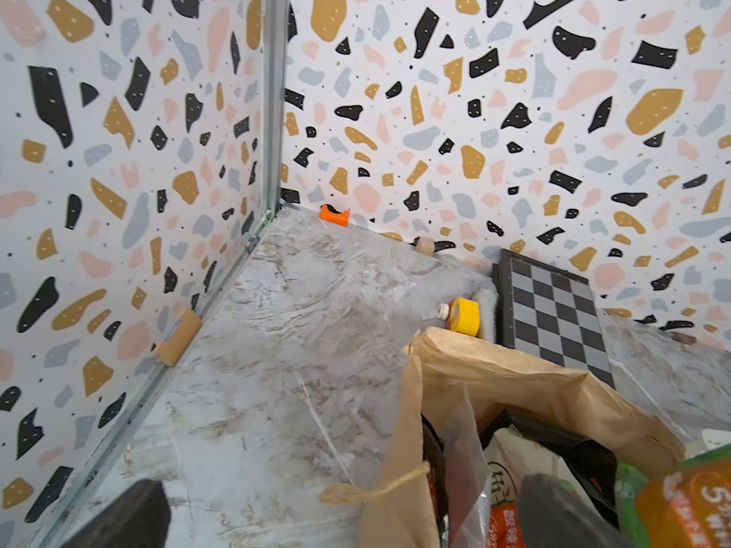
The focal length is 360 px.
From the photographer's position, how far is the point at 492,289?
0.665 m

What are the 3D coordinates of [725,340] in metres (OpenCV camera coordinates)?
(0.729, 0.129, 0.776)

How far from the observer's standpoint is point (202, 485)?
39.0 centimetres

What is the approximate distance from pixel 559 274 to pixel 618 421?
1.727 ft

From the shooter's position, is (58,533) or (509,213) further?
(509,213)

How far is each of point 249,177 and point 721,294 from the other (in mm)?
904

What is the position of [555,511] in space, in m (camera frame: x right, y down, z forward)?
(0.041, 0.048, 0.079)

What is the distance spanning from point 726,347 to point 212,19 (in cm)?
108.3

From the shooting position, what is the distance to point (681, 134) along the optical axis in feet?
1.877

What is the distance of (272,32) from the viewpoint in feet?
1.878

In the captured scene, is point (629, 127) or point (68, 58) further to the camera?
point (629, 127)

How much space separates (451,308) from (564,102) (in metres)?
0.335

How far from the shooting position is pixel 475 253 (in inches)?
30.14

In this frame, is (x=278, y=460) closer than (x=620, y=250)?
Yes

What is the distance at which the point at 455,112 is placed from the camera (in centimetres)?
61.1

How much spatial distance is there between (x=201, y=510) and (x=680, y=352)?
84.9 cm

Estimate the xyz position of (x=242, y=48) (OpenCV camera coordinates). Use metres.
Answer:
(-0.182, -0.307, 0.531)

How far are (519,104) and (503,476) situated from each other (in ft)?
1.697

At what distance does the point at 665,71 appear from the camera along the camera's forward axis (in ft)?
1.736

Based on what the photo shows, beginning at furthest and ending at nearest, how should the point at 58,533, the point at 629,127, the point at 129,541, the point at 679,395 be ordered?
the point at 679,395 → the point at 629,127 → the point at 58,533 → the point at 129,541

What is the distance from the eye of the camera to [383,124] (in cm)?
64.6

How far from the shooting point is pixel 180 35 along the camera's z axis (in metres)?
0.408

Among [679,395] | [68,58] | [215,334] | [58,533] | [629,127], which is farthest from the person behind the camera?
[679,395]
